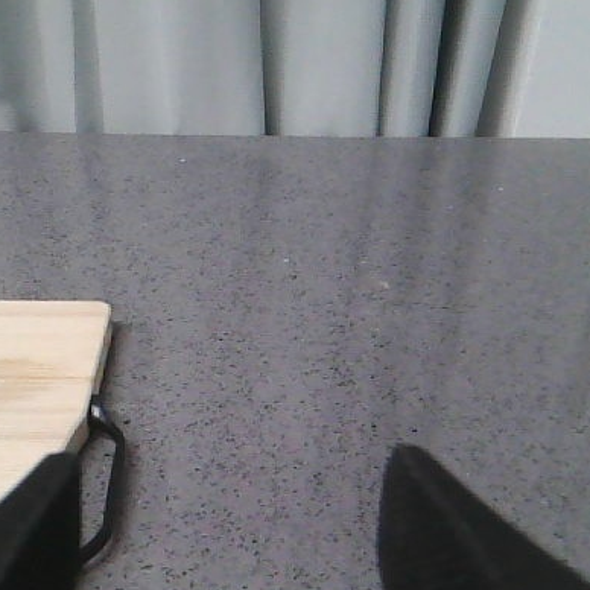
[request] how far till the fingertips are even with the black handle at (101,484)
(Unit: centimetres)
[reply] 19.8 centimetres.
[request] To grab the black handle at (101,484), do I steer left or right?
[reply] Left.
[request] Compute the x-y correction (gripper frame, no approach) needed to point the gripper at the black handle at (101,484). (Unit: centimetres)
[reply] Left 6.3 centimetres, down 13.3 centimetres.
